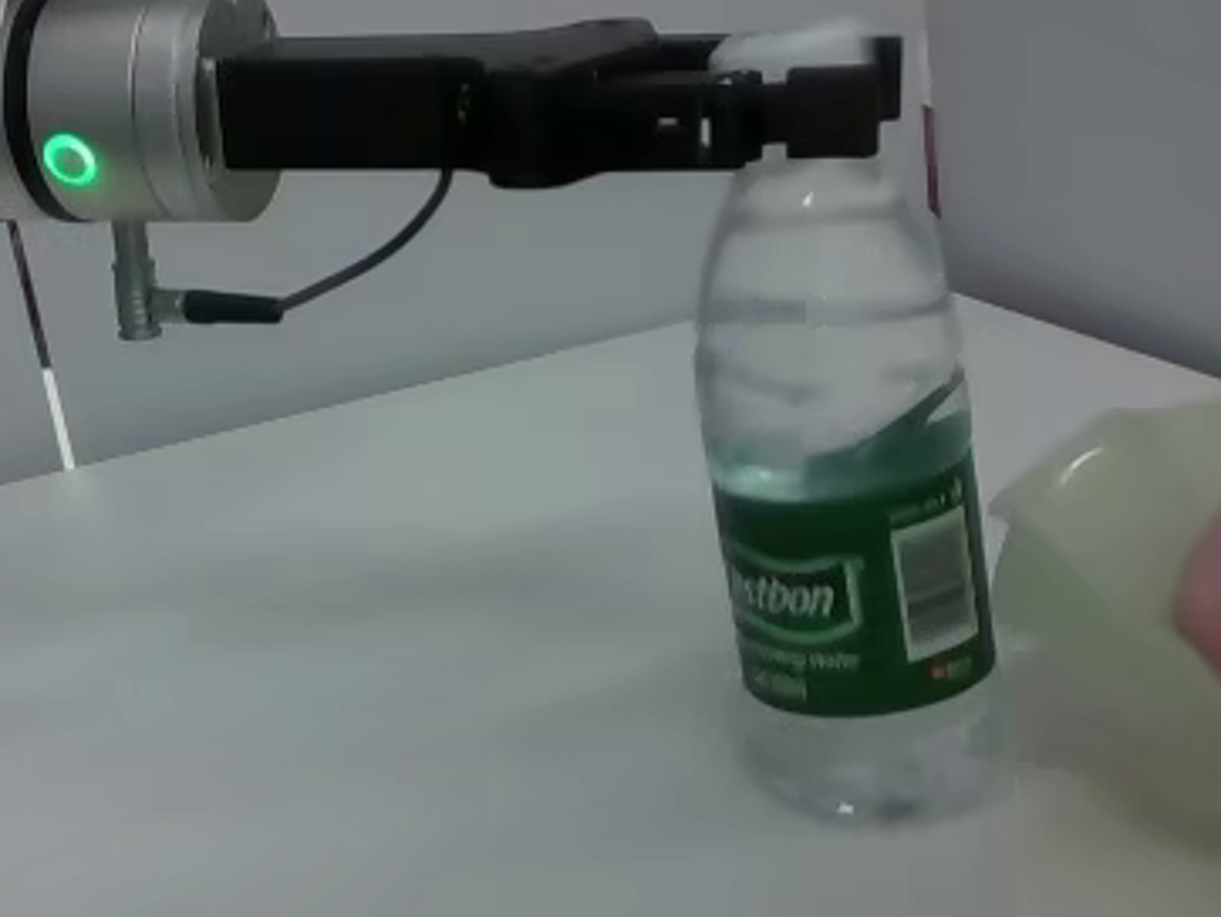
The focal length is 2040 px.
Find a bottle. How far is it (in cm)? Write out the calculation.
Pixel: (831, 332)
Edge pixels: (804, 159), (887, 821)
Apparent size = √((887 − 804)² + (821 − 159)²) = 667 px
Real size ≈ 15.3 cm
Depth = focal length × real size / apparent size = 2040 × 15.3 / 667 = 46.8 cm
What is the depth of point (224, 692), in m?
0.606
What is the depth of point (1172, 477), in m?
0.534
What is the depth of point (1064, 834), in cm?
46.1
